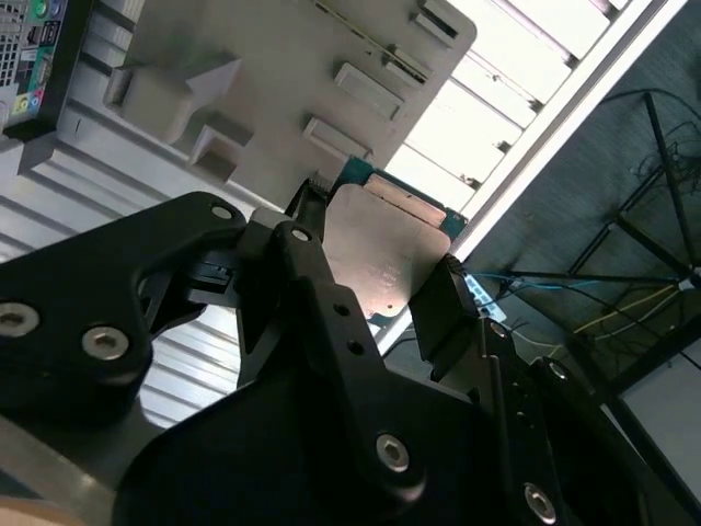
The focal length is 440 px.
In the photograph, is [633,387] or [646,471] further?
[633,387]

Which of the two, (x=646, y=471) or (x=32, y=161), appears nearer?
(x=646, y=471)

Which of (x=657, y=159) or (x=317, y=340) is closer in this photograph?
(x=317, y=340)

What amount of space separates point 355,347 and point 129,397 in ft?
0.13

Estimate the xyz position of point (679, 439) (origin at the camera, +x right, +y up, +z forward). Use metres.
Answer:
(0.841, -0.458, 1.091)

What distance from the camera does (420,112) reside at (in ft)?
1.15

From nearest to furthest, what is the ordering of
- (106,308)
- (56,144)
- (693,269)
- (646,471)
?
1. (106,308)
2. (646,471)
3. (56,144)
4. (693,269)

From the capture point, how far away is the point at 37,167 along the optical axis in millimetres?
376

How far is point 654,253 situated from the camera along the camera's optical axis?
131.0cm

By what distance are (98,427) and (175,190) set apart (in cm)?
36.0

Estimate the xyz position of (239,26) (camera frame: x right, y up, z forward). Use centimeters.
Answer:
(-8.1, 17.3, 31.9)

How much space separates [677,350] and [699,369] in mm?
77

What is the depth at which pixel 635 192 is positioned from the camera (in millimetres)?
1256

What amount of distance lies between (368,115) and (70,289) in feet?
1.02

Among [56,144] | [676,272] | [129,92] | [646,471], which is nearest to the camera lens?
[646,471]

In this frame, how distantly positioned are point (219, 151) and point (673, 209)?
140.6 centimetres

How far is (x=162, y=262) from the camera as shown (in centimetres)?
8.5

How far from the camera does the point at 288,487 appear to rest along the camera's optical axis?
2.40 inches

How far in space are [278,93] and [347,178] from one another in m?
0.24

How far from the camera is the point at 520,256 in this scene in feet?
4.53

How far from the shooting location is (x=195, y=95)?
0.22 m

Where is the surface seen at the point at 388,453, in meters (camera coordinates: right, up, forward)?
(0.006, -0.029, 0.064)

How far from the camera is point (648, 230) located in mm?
1308
